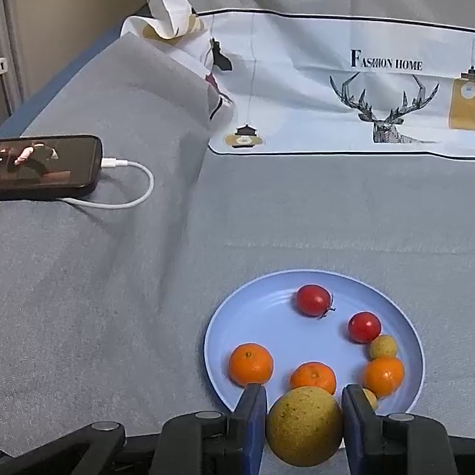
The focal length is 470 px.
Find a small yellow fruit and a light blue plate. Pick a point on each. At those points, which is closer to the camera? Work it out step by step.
Small yellow fruit: pixel (304, 419), depth ≈ 12.8 cm
Light blue plate: pixel (257, 313), depth ≈ 46.6 cm
Depths: 12.8 < 46.6
Closer to the camera: small yellow fruit
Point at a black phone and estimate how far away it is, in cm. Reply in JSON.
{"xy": [25, 166], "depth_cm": 33.0}
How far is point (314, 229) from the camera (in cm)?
58.4
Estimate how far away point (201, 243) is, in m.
0.54
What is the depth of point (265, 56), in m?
0.71
